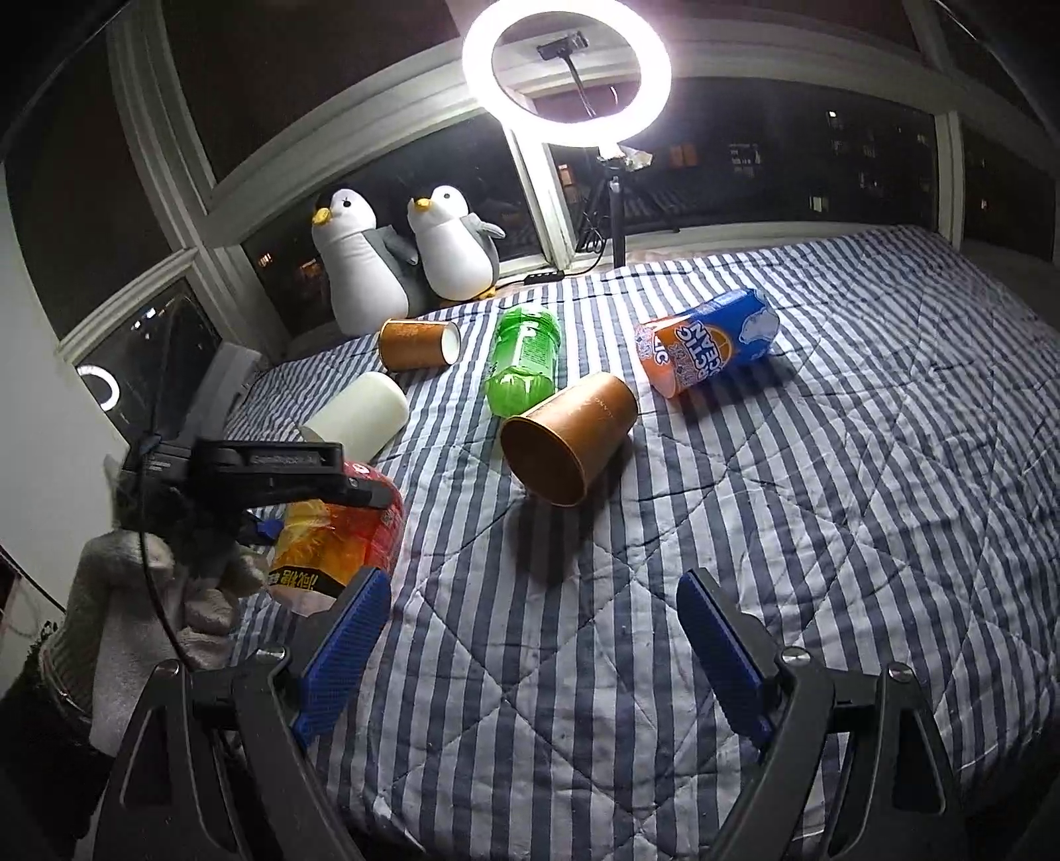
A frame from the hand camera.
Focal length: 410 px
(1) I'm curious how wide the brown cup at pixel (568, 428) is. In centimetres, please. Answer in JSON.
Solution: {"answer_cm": 6.0}
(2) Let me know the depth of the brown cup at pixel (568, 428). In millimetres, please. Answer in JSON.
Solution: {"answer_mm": 248}
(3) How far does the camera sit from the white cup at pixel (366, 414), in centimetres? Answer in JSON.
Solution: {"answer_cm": 36.8}
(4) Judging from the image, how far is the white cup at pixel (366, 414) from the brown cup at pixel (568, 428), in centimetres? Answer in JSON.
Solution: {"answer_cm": 21.8}
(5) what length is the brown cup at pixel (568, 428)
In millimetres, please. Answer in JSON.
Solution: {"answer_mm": 100}
